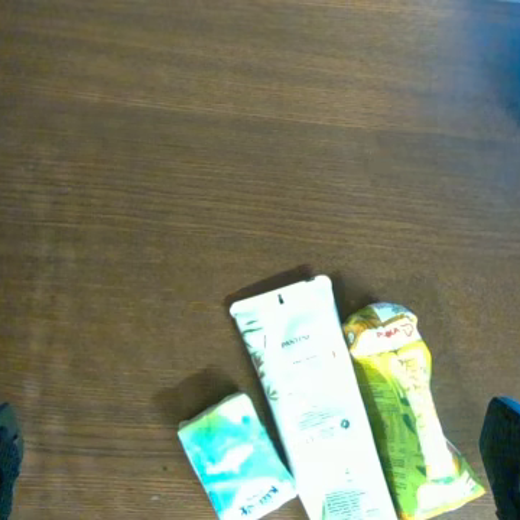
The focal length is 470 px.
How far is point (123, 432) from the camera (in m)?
0.328
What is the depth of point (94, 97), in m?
0.386
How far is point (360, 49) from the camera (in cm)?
42.0
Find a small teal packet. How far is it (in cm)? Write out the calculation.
Pixel: (239, 467)
Opposite edges: (200, 480), (271, 443)
Apparent size = sqrt((271 - 200)**2 + (480 - 443)**2) = 80 px
True size ~ 5.1 cm
Depth = focal length * true size / apparent size = 470 * 5.1 / 80 = 30.0 cm
